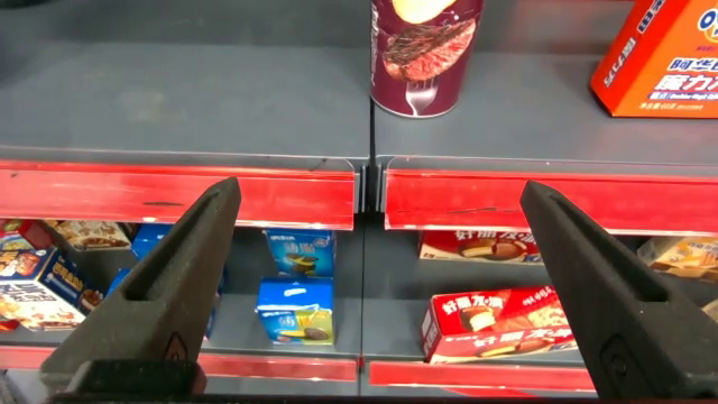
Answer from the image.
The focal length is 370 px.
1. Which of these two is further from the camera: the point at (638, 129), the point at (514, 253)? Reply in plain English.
That would be the point at (514, 253).
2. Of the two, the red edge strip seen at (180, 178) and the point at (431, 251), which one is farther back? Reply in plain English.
The point at (431, 251), I'd say.
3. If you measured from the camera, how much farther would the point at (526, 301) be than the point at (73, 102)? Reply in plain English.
My estimate is 0.177 m.
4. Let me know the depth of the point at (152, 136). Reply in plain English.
It's 0.249 m away.
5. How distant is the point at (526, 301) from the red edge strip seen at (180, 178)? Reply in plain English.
That's roughly 0.411 m.
